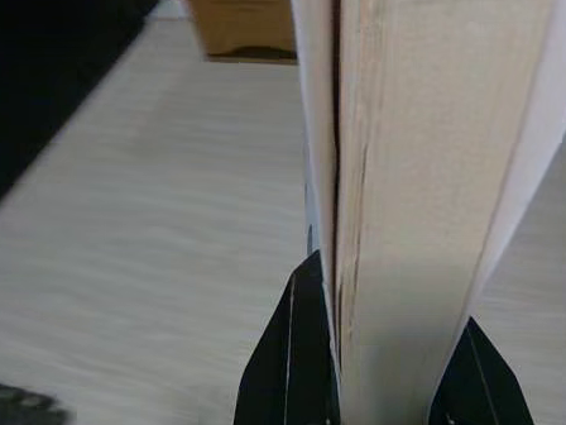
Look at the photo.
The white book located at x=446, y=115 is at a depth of 51 millimeters.
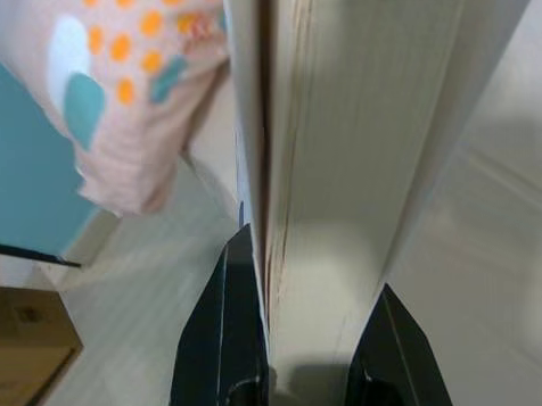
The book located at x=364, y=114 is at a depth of 54 millimeters.
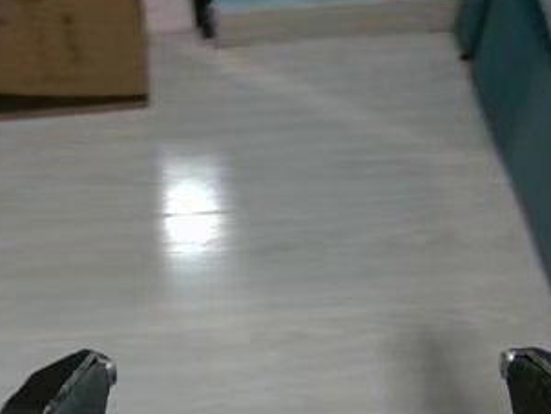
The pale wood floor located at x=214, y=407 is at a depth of 868 millimeters.
